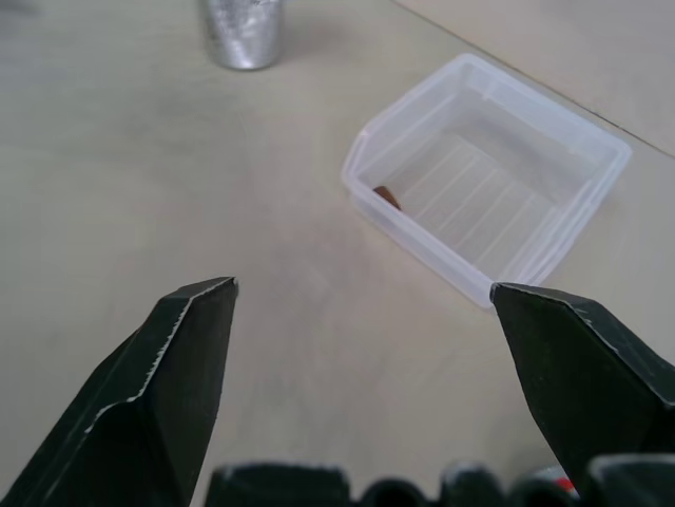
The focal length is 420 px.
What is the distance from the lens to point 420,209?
0.232 m

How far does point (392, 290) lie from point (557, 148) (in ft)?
0.437

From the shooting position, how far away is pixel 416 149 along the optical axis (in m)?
0.255

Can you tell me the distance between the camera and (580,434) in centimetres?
7.0

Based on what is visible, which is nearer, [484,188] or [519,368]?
[519,368]

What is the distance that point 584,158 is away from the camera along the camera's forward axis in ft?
0.769

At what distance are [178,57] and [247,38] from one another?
52 mm

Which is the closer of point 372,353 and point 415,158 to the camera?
point 372,353

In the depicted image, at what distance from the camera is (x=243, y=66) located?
28.2 cm

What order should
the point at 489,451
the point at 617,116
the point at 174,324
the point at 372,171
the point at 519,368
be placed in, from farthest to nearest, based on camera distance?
the point at 617,116 > the point at 372,171 > the point at 489,451 > the point at 519,368 > the point at 174,324

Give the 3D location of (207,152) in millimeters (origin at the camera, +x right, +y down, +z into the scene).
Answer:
(-70, -58, 243)

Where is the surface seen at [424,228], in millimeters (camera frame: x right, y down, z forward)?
(53, -13, 226)

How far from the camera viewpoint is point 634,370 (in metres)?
0.060

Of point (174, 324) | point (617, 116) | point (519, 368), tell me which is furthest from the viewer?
point (617, 116)

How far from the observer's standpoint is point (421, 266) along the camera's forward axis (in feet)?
0.717

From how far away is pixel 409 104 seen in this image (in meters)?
0.224

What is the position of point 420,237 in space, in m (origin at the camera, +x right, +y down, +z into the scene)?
(0.047, -0.008, 0.210)

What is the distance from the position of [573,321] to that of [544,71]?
321 millimetres

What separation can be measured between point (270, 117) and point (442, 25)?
0.591 feet

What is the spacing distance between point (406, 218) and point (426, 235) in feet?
0.044

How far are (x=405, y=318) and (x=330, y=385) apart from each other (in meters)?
0.049

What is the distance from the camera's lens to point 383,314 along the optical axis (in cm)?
20.3

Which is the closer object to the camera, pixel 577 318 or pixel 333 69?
pixel 577 318
